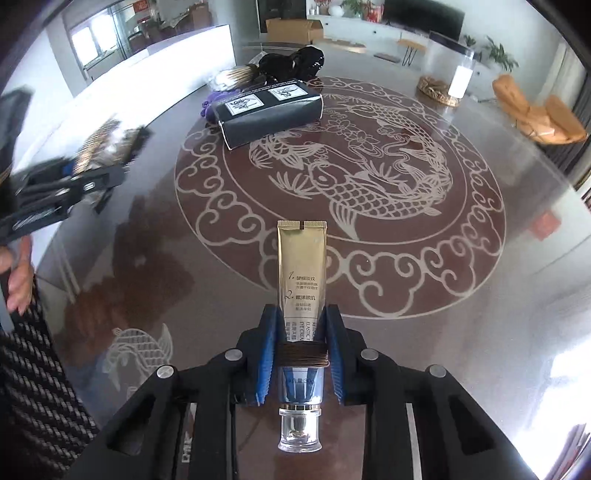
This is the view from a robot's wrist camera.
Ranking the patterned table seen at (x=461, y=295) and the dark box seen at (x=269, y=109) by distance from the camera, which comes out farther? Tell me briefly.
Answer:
My answer is the dark box.
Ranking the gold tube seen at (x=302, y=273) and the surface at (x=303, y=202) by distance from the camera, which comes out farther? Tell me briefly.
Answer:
My answer is the surface at (x=303, y=202).
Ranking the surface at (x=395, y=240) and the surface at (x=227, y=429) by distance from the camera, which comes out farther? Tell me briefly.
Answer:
My answer is the surface at (x=395, y=240).
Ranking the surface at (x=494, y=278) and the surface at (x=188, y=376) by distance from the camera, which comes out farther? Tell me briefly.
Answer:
My answer is the surface at (x=494, y=278).
